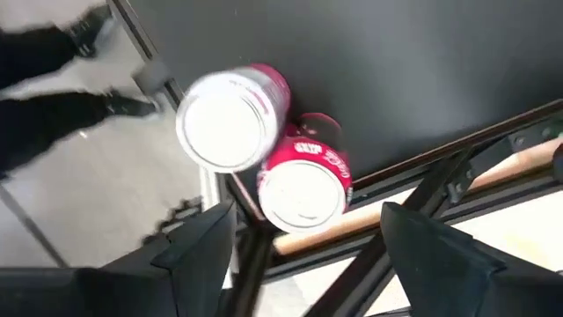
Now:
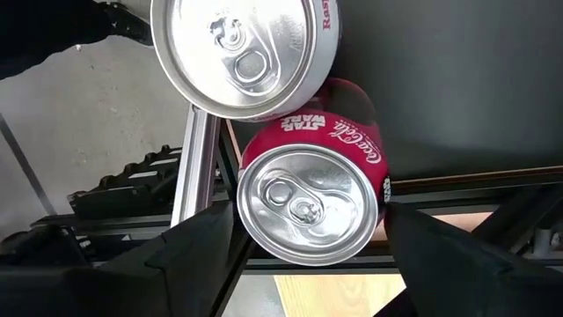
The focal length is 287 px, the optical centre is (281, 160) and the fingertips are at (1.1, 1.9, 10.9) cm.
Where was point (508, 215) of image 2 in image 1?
[427, 184]
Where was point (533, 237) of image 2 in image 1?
[447, 191]
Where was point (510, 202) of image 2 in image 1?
[431, 173]
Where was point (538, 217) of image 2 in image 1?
[447, 176]
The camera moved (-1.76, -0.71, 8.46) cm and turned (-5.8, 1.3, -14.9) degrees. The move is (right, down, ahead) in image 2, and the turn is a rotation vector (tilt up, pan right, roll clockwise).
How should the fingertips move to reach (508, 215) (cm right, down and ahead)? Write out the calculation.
In image 1: (427, 184)
Lens distortion: small
With the camera's turn undone = (427, 184) rotated by (5.8, -1.3, 14.9) degrees = (411, 190)
Parallax in x = 411 − 508 = -97 px
Pixels from centre = 411 − 281 = 130 px
Depth = (focal length × move right − pixels from centre × move ahead) ÷ parallax = (287 × (-1.76) − 130 × 8.46) ÷ (-97) = (-505.12 − 1099.8) ÷ (-97) = -1604.92 ÷ (-97) = 16.5 cm
Right of the camera ≈ 13.2 cm
Down from the camera ≈ 3.2 cm
Offset = (right, down, depth) − fingertips = (13.2, 3.2, 16.5) − (1.1, 1.9, 10.9) = (12.1, 1.3, 5.6) cm
Is that point where the fingertips would close? no
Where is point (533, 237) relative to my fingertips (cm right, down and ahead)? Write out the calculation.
In image 1: (447, 191)
Lens distortion: small
With the camera's turn undone = (447, 191) rotated by (5.8, -1.3, 14.9) degrees = (427, 202)
Parallax in x = 427 − 533 = -106 px
Pixels from centre = 427 − 281 = 146 px
Depth = (focal length × move right − pixels from centre × move ahead) ÷ parallax = (287 × (-1.76) − 146 × 8.46) ÷ (-106) = (-505.12 − 1235.16) ÷ (-106) = -1740.28 ÷ (-106) = 16.4 cm
Right of the camera ≈ 14.6 cm
Down from the camera ≈ 4.5 cm
Offset = (right, down, depth) − fingertips = (14.6, 4.5, 16.4) − (1.1, 1.9, 10.9) = (13.5, 2.6, 5.5) cm
Is that point where the fingertips would close? no
